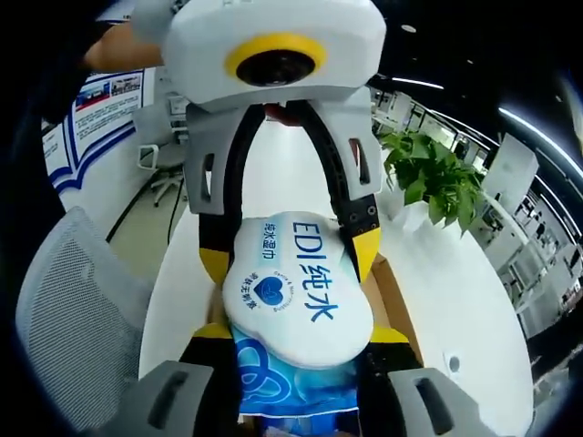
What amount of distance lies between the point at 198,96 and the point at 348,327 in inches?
4.61

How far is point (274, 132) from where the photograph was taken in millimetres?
1067

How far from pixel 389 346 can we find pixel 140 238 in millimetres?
1773

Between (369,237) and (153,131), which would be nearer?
(369,237)

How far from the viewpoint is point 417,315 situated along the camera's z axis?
1.109ft

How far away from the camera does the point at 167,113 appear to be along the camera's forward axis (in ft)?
4.448

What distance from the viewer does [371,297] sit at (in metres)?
0.333

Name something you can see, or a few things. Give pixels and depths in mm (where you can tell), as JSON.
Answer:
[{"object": "potted plant", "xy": [428, 182], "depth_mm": 405}, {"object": "chair", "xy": [73, 300]}]

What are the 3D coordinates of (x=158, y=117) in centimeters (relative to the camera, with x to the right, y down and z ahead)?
(-143.5, -118.3, 127.6)

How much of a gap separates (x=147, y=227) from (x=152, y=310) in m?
1.516

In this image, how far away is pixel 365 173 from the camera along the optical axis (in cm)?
9.8

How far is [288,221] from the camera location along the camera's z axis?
0.412ft

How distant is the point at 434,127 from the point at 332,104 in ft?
23.638

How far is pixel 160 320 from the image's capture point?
0.235 metres

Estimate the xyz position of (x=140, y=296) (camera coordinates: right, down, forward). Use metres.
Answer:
(-0.291, 0.113, 0.247)

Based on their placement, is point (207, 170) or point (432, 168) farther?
point (432, 168)

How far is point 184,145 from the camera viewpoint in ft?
5.087

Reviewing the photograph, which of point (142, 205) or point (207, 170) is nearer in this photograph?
point (207, 170)
